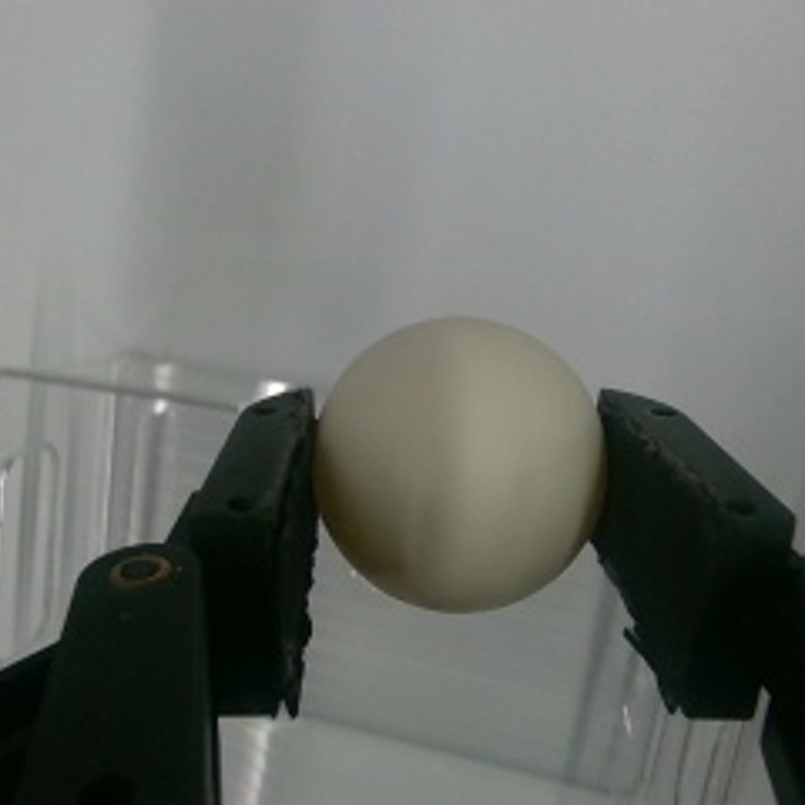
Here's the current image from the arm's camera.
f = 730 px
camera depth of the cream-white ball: 80 millimeters
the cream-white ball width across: 34 millimeters
